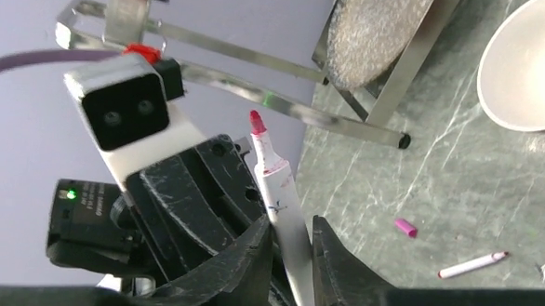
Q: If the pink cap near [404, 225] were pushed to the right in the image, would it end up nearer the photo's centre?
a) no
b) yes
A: a)
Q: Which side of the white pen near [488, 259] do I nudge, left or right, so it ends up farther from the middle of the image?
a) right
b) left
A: b)
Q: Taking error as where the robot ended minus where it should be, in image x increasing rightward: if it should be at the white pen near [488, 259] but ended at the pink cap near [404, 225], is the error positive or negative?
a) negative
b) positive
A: a)
